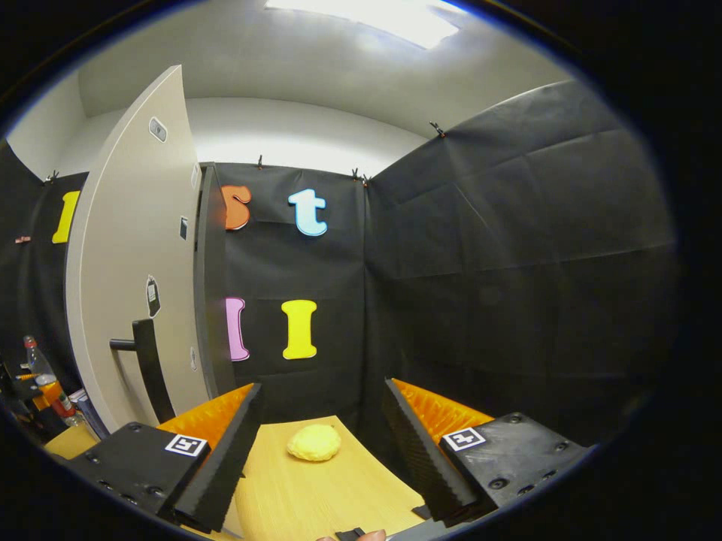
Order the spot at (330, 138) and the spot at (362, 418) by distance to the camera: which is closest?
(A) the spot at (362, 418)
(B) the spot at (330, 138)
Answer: A
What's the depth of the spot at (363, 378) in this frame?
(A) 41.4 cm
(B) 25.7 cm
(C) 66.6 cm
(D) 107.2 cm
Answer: D
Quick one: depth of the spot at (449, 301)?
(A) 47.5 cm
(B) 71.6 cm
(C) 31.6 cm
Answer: B
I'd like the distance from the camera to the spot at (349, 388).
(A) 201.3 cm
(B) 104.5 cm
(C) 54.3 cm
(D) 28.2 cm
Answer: B
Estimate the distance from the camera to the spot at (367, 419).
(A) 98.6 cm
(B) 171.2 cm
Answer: A
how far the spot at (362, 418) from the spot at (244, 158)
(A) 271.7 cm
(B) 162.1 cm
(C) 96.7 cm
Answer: B
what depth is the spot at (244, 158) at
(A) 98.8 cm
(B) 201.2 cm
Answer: A
